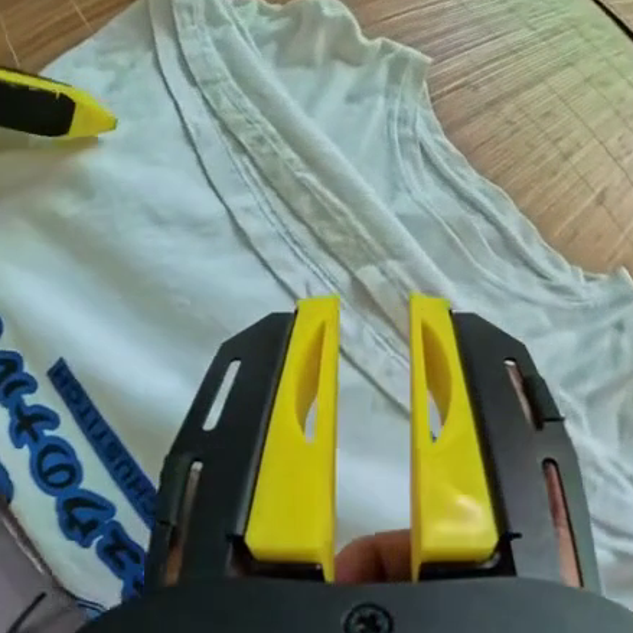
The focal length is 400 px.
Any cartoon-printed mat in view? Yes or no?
no

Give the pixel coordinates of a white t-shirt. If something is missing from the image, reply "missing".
(186, 224)

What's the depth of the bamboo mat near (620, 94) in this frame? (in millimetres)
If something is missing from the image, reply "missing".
322mm

